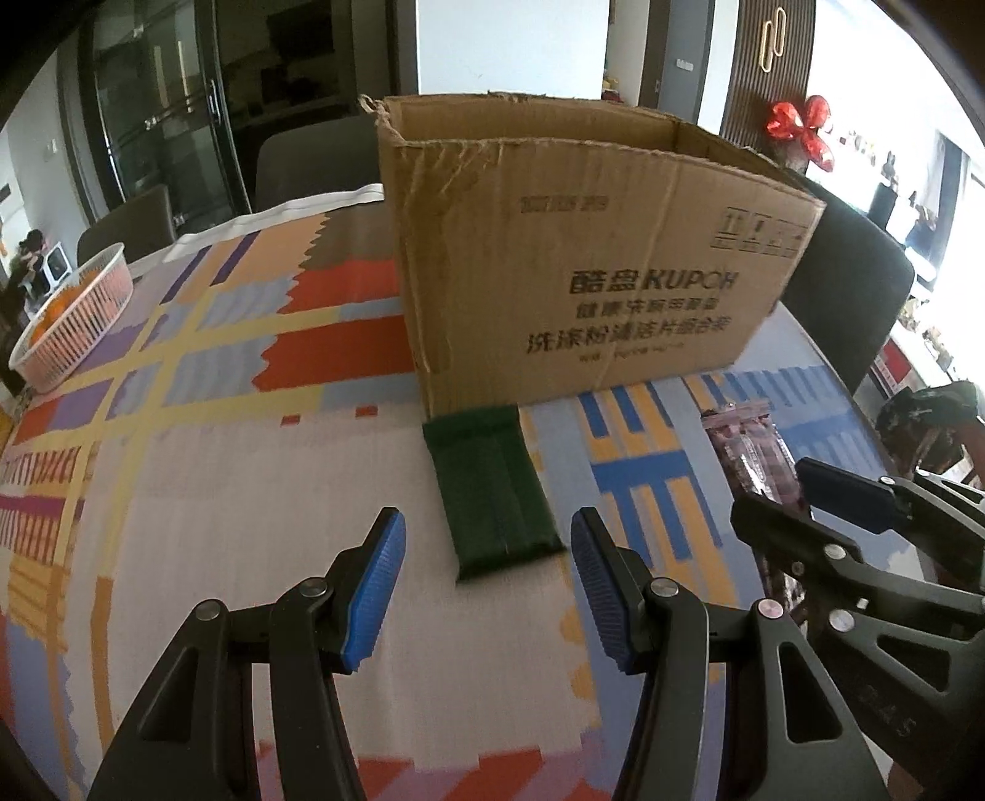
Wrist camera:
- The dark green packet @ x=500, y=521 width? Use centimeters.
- approx. 4.7 cm
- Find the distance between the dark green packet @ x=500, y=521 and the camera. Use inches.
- approx. 6.6 in
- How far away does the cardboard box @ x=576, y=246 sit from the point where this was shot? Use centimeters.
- approx. 13.3 cm
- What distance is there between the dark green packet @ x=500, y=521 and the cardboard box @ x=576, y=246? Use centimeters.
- approx. 12.2 cm
